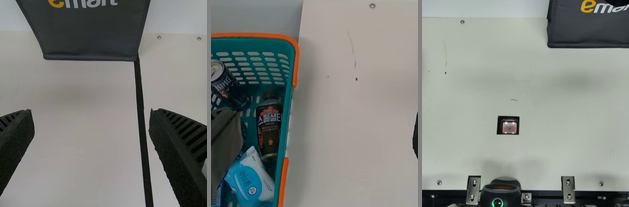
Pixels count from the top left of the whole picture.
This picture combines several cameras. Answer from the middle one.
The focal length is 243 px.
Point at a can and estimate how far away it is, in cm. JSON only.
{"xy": [229, 89], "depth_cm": 52.6}
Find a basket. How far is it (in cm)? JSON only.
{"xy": [285, 111], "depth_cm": 40.1}
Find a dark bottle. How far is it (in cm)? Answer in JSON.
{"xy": [270, 124], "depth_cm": 52.6}
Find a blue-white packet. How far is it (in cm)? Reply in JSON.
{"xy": [252, 184], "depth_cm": 48.3}
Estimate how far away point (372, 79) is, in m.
0.497
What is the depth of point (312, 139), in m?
0.443
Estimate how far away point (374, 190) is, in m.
0.404
